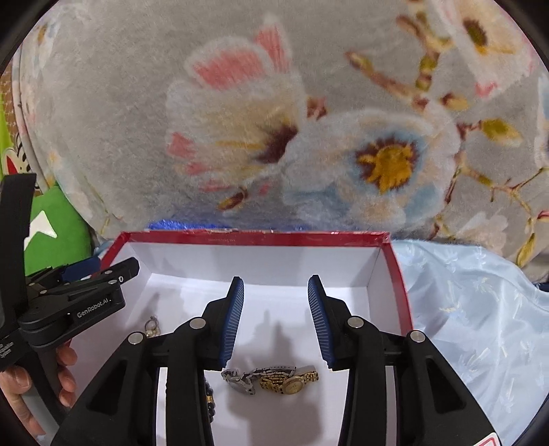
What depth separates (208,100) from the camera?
17.7cm

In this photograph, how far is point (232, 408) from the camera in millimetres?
151

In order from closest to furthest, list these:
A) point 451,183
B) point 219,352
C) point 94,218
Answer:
point 219,352, point 451,183, point 94,218

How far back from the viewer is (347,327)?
7.4 centimetres

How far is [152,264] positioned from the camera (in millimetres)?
271

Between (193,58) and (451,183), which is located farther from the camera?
(451,183)

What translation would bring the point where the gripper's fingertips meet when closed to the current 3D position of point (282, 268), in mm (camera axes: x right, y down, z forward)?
(6, 4, 97)

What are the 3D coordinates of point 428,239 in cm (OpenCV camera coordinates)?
(23.0, 1.4, 26.1)

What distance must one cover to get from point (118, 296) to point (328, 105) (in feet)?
0.759

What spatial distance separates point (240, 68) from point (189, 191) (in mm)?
181

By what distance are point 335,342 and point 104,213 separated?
1.561ft

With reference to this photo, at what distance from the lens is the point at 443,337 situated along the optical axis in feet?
0.488

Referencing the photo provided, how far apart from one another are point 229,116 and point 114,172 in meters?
0.228

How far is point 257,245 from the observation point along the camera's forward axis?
20.9 cm

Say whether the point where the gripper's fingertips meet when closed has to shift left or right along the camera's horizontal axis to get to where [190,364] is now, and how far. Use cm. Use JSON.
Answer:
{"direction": "left", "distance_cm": 2.8}

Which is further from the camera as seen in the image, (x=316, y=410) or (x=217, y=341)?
(x=316, y=410)

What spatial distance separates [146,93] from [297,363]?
0.333 m

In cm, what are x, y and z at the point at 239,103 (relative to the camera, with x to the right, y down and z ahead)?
(-3.5, -12.3, 17.7)

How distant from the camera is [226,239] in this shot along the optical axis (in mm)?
213

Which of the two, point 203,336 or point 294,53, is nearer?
point 203,336

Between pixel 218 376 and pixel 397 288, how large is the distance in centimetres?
19.1

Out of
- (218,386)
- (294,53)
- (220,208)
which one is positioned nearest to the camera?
(294,53)

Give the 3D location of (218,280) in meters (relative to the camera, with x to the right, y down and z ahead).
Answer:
(-0.074, 0.064, 0.263)

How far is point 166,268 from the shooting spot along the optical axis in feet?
0.884

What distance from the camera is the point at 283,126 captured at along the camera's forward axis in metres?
0.191

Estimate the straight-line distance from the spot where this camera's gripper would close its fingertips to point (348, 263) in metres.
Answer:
0.104

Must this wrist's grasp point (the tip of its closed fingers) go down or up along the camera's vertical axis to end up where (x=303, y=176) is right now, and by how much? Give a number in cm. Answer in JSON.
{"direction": "up", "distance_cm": 9.8}
